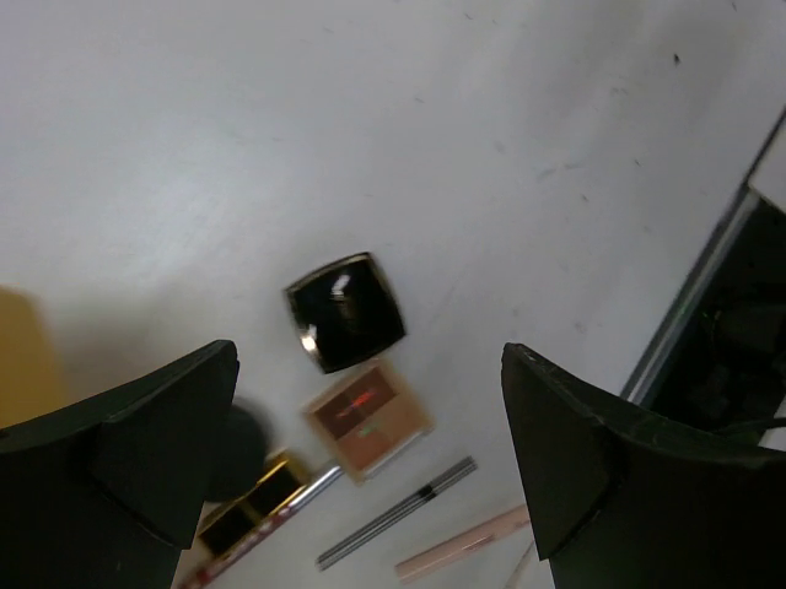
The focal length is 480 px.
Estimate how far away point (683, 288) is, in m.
0.370
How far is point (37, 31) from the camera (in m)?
0.294
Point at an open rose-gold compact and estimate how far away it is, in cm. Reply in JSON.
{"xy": [367, 420], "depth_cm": 32.8}
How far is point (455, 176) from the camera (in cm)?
33.9
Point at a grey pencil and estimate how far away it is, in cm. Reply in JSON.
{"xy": [396, 514], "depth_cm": 33.9}
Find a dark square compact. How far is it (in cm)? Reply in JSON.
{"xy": [345, 311], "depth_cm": 31.2}
